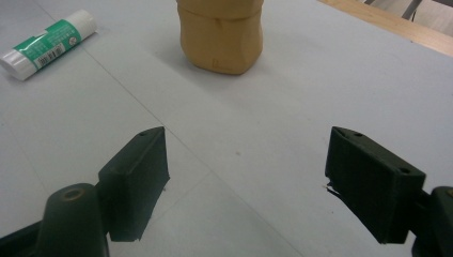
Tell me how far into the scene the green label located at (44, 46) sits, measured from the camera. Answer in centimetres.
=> 21.9 cm
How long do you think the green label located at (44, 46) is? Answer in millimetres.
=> 52 mm
